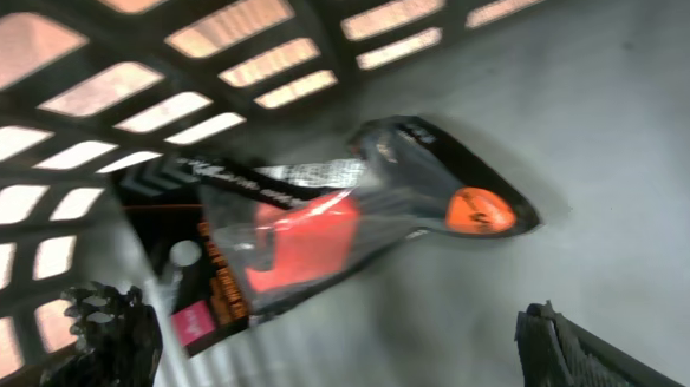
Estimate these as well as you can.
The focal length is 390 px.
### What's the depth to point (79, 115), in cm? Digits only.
10.7

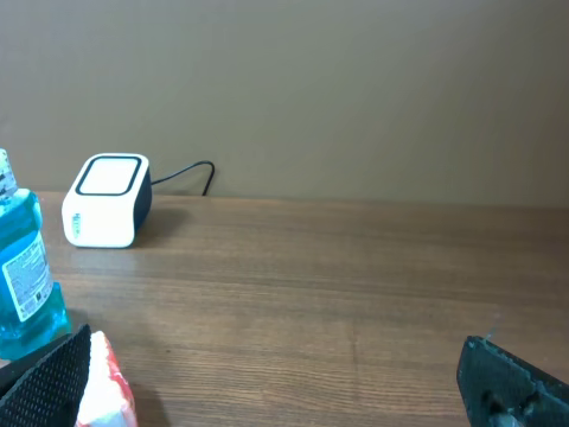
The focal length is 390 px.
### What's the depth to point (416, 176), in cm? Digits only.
62.1

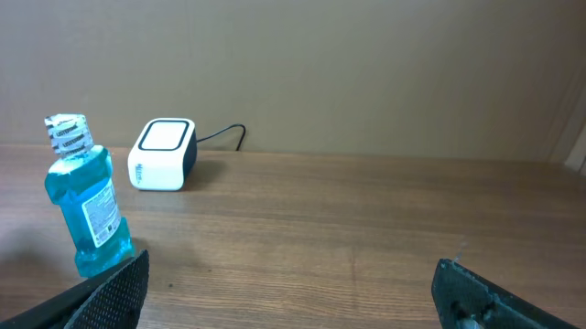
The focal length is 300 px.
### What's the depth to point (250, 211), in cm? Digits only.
43.9

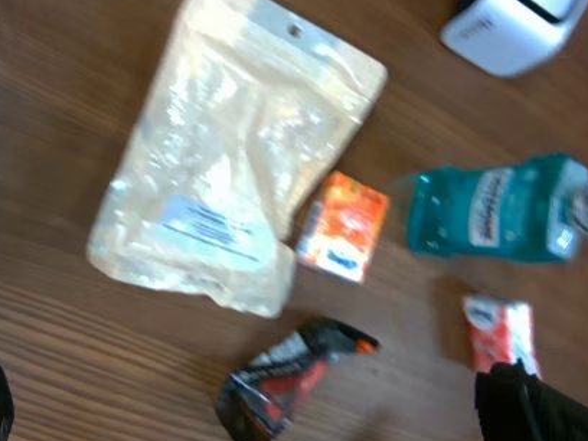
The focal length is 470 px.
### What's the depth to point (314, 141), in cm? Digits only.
35.9

